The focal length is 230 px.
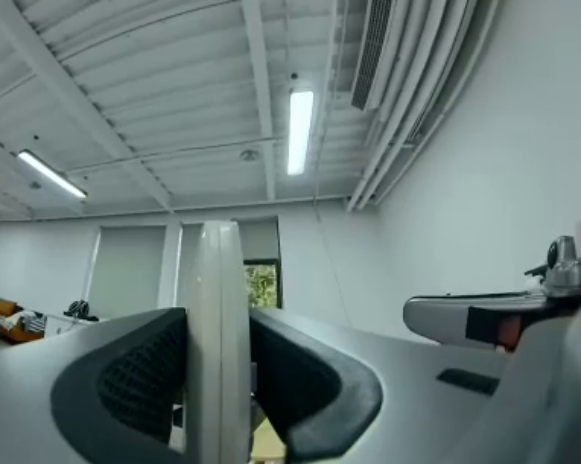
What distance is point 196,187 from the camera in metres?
3.65

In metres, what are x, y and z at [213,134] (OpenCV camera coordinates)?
(-0.888, -1.192, 2.523)

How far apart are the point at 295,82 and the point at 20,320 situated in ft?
19.84

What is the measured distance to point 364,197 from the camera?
12.523 ft

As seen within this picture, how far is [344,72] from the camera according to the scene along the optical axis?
2.03m

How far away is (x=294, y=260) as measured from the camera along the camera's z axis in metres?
3.98

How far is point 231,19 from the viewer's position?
1319 millimetres

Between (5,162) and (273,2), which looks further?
(5,162)

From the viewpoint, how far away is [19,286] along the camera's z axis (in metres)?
2.97

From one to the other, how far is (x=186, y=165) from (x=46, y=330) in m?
4.11

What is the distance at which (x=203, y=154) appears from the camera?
9.324 feet

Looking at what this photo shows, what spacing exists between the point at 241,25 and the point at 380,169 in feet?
8.02

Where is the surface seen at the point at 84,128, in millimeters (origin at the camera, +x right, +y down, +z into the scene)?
(-2430, -1246, 1846)

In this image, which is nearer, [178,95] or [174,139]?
[178,95]

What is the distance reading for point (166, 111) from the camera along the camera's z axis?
6.643 feet

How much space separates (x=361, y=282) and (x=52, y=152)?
5.27 meters

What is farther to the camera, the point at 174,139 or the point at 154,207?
the point at 154,207
